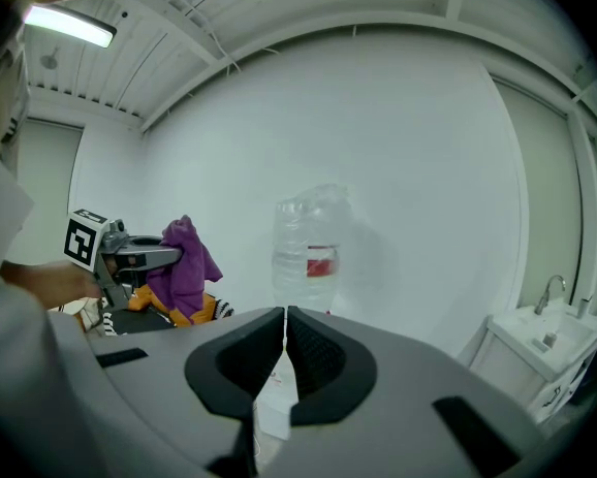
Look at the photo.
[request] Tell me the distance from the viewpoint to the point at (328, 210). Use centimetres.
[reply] roughly 52.4 cm
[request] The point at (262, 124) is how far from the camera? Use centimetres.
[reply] roughly 93.0 cm
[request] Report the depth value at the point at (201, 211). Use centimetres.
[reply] roughly 113.4 cm
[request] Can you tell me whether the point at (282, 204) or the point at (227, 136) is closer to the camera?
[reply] the point at (282, 204)
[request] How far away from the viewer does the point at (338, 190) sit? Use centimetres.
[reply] roughly 53.8 cm
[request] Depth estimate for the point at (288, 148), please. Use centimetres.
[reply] roughly 87.6 cm
